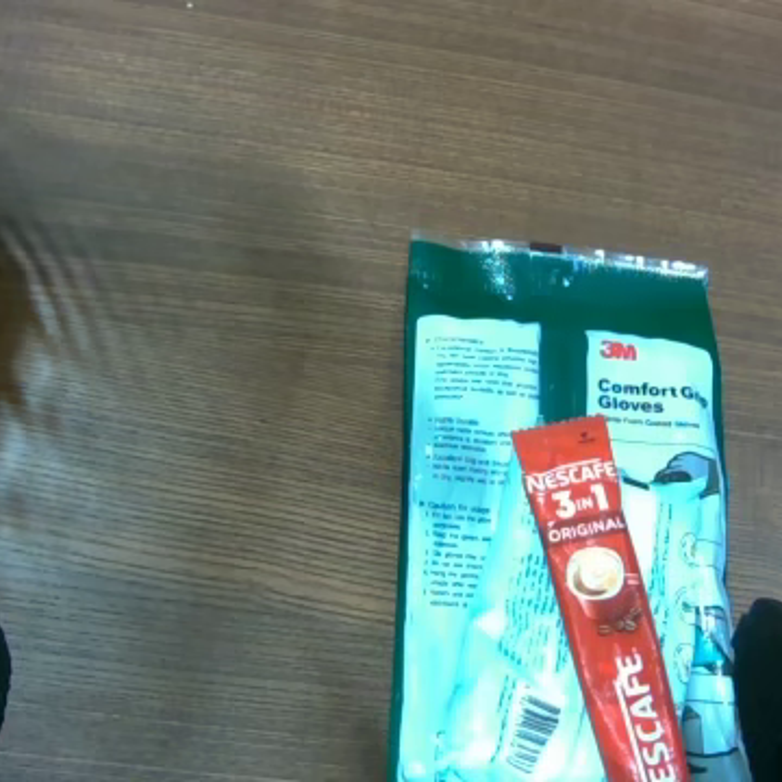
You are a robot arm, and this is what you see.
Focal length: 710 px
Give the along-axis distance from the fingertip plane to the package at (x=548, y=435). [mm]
Approx. 138 mm

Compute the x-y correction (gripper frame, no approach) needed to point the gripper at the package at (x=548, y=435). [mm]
Right by 58 mm and down by 46 mm

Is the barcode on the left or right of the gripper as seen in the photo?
Right

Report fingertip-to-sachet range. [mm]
Approx. 147 mm

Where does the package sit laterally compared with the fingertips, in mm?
Right by 58 mm

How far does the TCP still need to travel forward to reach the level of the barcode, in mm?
Approx. 80 mm

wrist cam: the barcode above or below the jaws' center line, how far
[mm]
Down by 121 mm

